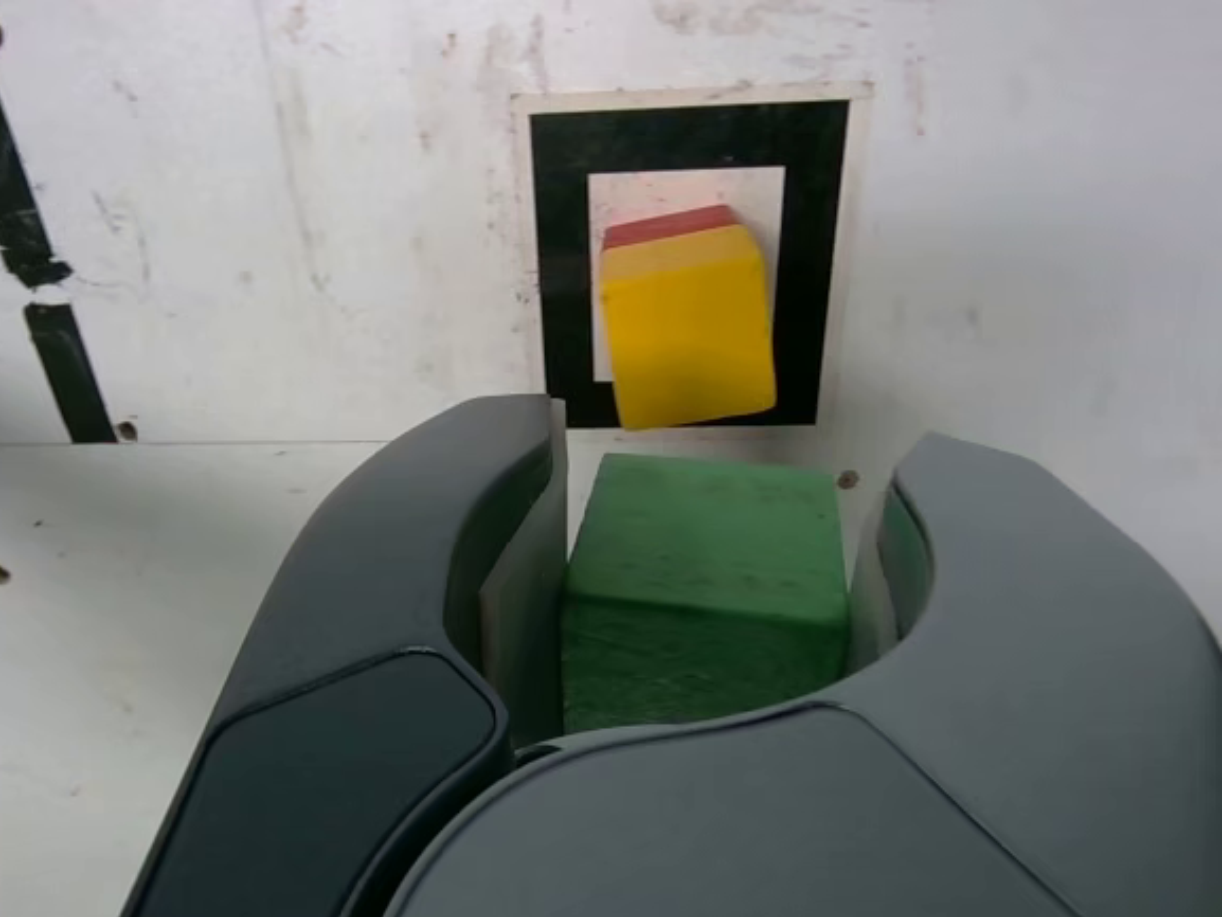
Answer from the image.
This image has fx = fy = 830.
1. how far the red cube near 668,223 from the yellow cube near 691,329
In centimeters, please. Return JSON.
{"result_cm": 5}
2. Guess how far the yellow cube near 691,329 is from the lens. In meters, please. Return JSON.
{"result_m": 0.23}
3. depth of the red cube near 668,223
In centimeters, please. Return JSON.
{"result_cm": 26}
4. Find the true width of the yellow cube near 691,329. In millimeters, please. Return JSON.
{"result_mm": 44}
